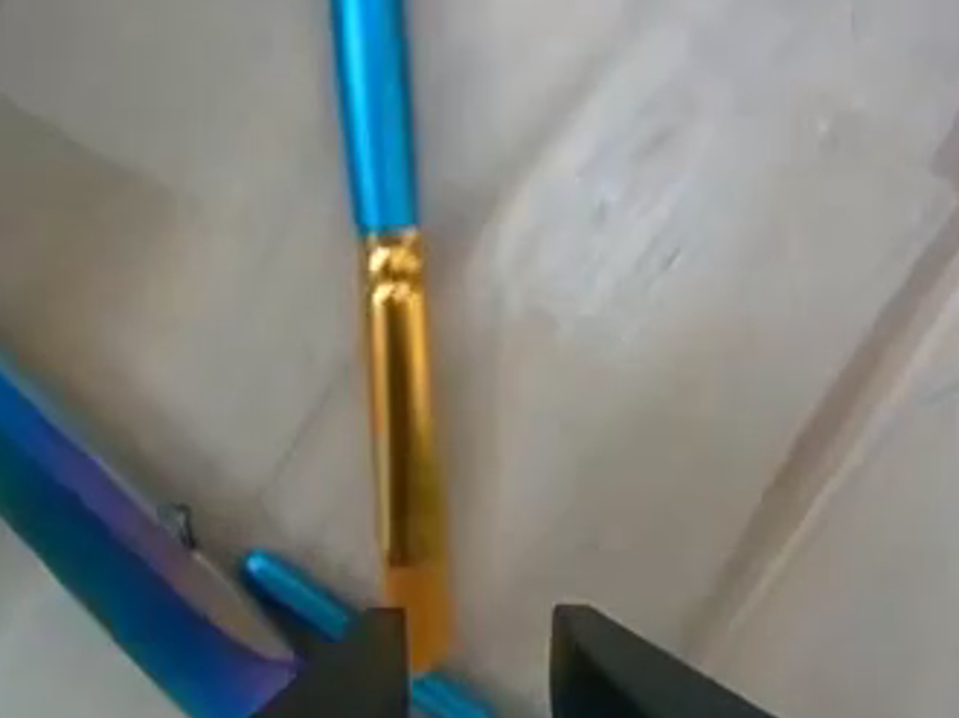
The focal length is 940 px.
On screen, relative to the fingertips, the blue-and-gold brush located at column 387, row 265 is higher.
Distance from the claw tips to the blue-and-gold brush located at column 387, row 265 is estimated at 0.04 m.
